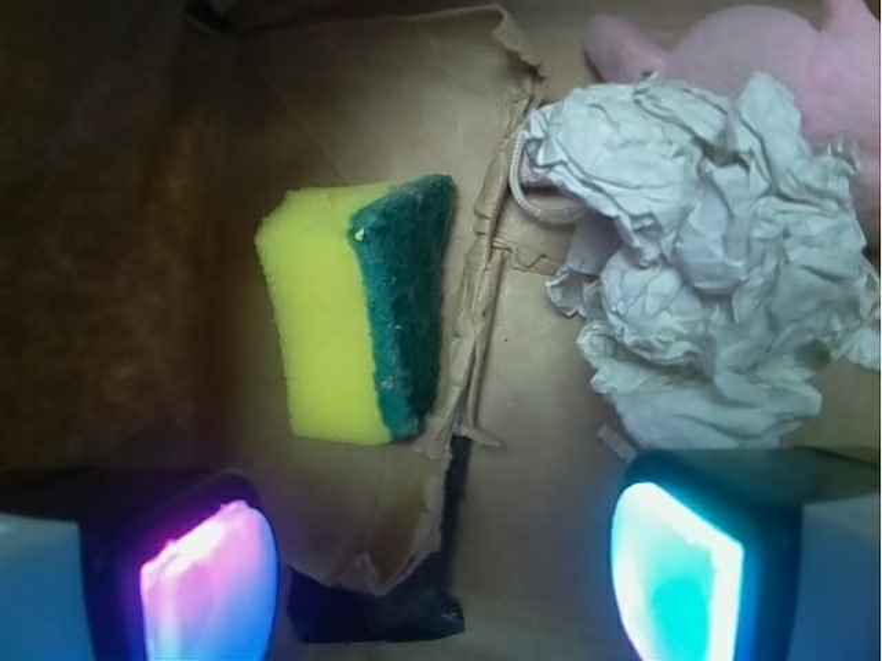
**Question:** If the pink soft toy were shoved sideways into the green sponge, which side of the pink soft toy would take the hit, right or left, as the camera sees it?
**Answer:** left

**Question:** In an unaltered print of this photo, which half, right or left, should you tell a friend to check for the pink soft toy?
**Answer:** right

